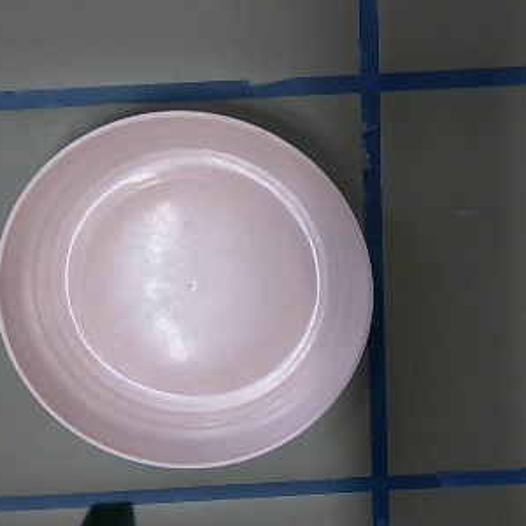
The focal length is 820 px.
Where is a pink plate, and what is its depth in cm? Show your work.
Position in the image: (183, 277)
Edges: (183, 113), (183, 467)
Size in pixels = 467 − 113 = 354 px
Physical size ≈ 20.8 cm
Distance = focal length × physical size ÷ size in pixels = 820 × 20.8 ÷ 354 = 48.2 cm
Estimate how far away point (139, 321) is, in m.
0.473
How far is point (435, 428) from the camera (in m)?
0.499
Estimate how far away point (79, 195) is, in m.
0.449
